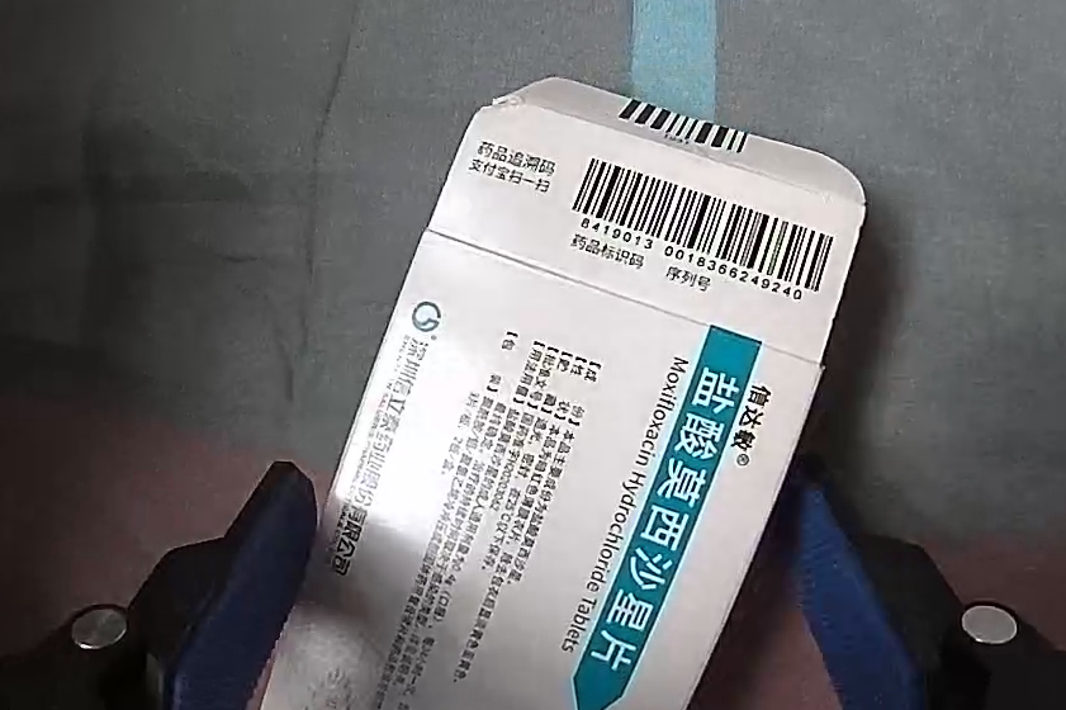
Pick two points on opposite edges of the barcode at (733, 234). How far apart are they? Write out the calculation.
True size ≈ 3.6 cm
Opposite edges: (582, 184), (825, 265)
Size in the image = √((825 - 582)² + (265 - 184)²) = 256 px
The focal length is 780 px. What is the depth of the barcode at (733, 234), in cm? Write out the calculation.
Depth = focal length · true size / size in the image = 780 · 3.6 / 256 = 11.0 cm
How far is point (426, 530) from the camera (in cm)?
10.7
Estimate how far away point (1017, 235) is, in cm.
12.0
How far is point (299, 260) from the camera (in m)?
0.143
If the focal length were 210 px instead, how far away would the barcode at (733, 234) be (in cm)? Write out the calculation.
Depth = focal length · true size / size in the image = 210 · 3.6 / 256 = 3.0 cm
